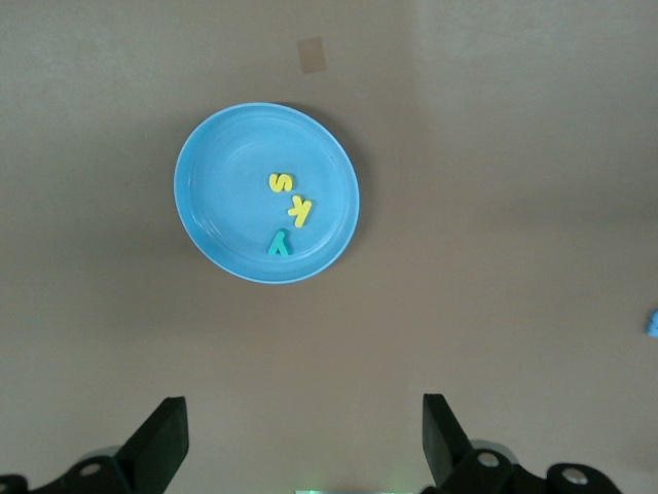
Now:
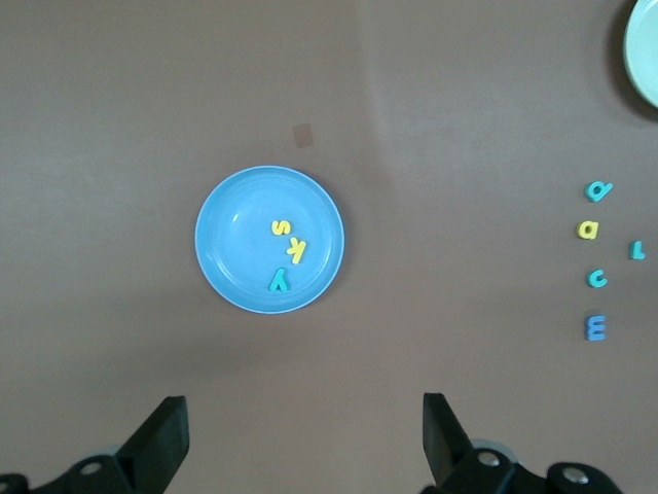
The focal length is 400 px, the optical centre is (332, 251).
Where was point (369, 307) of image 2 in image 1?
[385, 279]
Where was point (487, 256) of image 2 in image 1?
[543, 232]
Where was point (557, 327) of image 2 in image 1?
[612, 319]
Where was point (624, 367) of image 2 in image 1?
out of view
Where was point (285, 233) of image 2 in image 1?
[286, 189]
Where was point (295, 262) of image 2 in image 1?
[298, 225]
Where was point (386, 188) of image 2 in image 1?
[421, 137]
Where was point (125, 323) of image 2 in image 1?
[109, 276]
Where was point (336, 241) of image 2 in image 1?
[349, 204]
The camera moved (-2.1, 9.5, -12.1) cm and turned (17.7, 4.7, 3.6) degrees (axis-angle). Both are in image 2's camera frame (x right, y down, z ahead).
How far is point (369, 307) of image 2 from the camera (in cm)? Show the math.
Match in image 1: (385, 279)
Lens distortion: small
With the camera's turn undone = (385, 279) rotated by (-17.7, -4.7, -3.6) degrees = (360, 407)
Disparity in y = 407 − 307 = 100 px
Pixels from centre = 407 − 251 = 156 px
Depth = (focal length × move down − pixels from centre × move ahead) / disparity = (400 × 9.5 − 156 × (-12.1)) / 100 = (3800 − (-1887.6)) / 100 = 5687.6 / 100 = 56.9 cm
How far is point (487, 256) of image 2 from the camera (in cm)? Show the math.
Match in image 1: (543, 232)
Lens distortion: small
With the camera's turn undone = (543, 232) rotated by (-17.7, -4.7, -3.6) degrees = (510, 344)
Disparity in y = 344 − 256 = 88 px
Pixels from centre = 344 − 251 = 93 px
Depth = (focal length × move down − pixels from centre × move ahead) / disparity = (400 × 9.5 − 93 × (-12.1)) / 88 = (3800 − (-1125.3)) / 88 = 4925.3 / 88 = 56.0 cm
